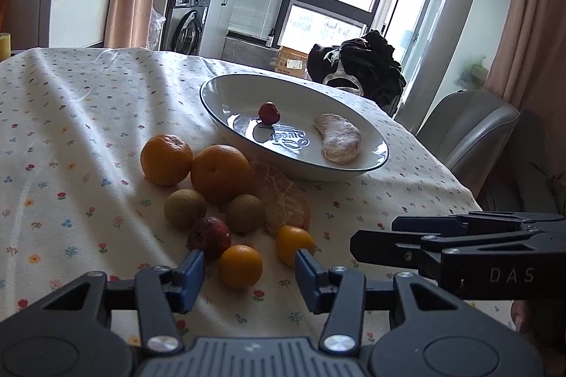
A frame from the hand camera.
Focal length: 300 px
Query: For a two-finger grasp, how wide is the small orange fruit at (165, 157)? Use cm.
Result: 3.8cm
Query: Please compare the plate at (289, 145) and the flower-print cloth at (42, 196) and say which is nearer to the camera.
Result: The flower-print cloth
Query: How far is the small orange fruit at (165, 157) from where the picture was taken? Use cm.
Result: 20.6cm
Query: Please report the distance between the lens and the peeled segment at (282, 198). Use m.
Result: 0.219m
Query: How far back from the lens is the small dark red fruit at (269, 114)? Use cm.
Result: 32.8cm
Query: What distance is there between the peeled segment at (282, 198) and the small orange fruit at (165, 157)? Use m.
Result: 0.089m
